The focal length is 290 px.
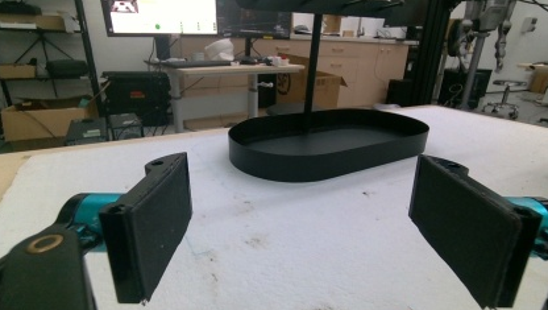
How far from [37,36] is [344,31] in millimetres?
2778

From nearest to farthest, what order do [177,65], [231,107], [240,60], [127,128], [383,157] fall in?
[383,157]
[127,128]
[177,65]
[240,60]
[231,107]

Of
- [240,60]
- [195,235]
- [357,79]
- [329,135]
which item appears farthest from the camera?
[357,79]

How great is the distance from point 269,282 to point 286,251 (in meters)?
0.032

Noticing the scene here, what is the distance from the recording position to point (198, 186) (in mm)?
292

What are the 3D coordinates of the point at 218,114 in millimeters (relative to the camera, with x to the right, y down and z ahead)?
(-420, -307, 2150)

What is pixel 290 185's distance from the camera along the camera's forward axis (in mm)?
302

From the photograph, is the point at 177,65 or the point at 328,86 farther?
the point at 328,86

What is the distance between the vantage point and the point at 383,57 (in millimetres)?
2880

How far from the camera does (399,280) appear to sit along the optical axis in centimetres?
18.0

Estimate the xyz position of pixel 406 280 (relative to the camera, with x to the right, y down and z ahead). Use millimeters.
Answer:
(84, 79, 180)

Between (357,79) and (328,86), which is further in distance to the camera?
(357,79)

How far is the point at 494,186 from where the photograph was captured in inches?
12.55

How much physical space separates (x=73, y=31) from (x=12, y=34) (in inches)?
19.12

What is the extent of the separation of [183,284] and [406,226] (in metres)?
0.178

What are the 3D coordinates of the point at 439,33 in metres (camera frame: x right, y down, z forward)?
(0.859, -0.630, 1.480)

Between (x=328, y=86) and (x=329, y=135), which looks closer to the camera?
(x=329, y=135)

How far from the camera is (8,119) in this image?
6.166ft

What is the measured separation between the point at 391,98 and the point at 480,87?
0.828 m

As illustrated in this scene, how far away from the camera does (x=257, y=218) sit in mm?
240

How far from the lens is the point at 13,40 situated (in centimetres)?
239.5

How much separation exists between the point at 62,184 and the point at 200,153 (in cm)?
15.2

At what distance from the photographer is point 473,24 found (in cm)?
236.4
